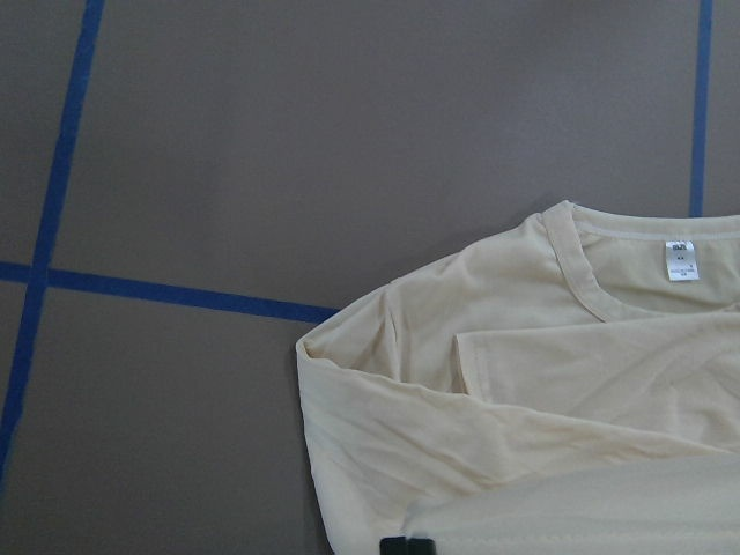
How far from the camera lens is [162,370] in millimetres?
302

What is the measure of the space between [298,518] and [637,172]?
0.306m

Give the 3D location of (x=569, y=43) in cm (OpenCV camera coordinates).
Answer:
(13.3, -15.9, 36.0)

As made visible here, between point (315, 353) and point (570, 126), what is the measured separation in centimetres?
22.2

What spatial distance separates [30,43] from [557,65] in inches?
12.71

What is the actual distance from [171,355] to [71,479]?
83 millimetres

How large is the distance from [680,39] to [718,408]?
0.828 ft

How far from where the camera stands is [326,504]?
305mm

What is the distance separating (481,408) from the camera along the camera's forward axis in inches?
12.52

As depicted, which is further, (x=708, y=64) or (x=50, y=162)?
(x=708, y=64)

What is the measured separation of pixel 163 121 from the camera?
0.313m

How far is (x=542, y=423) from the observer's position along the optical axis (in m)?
0.322

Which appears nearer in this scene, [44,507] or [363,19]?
[44,507]

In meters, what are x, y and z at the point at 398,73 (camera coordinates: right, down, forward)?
(0.017, -0.131, 0.339)

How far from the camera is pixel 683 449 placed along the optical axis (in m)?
0.336

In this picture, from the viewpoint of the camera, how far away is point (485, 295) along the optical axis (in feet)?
1.088

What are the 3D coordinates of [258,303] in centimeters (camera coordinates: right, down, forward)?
(-6.5, 1.3, 31.3)

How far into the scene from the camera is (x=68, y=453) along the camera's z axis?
0.954 feet

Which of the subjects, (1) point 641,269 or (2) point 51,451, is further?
(1) point 641,269

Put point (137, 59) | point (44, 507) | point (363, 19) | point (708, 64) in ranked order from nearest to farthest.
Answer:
point (44, 507) < point (137, 59) < point (363, 19) < point (708, 64)

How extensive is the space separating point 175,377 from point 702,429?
327mm

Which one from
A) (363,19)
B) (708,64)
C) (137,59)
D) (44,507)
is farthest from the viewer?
(708,64)

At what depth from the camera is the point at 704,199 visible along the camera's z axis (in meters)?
0.365
